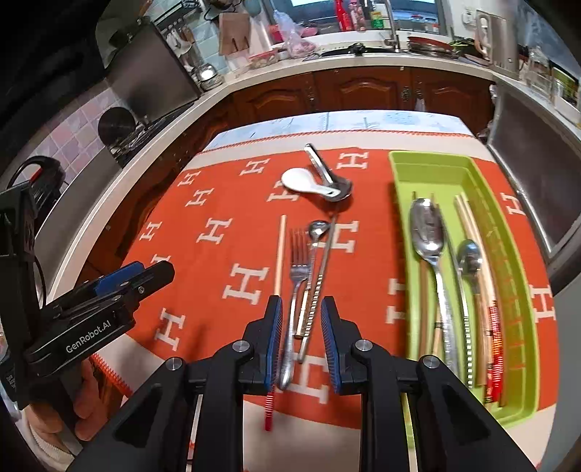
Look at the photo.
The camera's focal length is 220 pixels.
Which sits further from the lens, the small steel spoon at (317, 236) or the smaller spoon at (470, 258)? The small steel spoon, by depth.
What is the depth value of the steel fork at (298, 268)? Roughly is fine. It's roughly 233 millimeters from the lens.
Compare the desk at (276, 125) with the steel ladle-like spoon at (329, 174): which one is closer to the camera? the steel ladle-like spoon
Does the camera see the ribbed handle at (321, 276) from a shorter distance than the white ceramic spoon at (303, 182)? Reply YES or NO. YES
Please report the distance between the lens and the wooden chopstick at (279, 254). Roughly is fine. 251 millimeters from the camera.
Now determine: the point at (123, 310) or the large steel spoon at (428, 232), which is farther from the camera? The large steel spoon at (428, 232) sits farther back.
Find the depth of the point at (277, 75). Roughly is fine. Around 654 millimeters.
